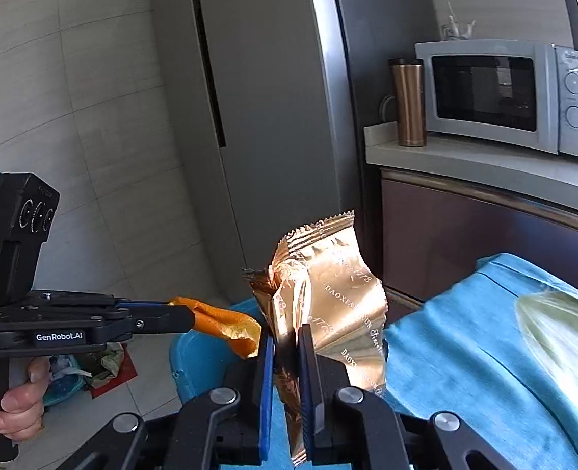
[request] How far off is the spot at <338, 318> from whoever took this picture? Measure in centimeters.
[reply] 14.0 cm or so.
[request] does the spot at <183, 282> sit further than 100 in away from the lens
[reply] no
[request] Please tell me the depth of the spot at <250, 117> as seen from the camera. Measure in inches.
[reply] 32.7 in.
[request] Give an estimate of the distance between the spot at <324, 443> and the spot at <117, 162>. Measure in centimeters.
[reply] Somewhere around 141.4 cm.
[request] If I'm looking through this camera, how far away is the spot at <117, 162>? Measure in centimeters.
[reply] Depth: 119.8 cm.
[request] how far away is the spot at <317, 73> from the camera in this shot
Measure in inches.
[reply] I'd say 23.3 in.
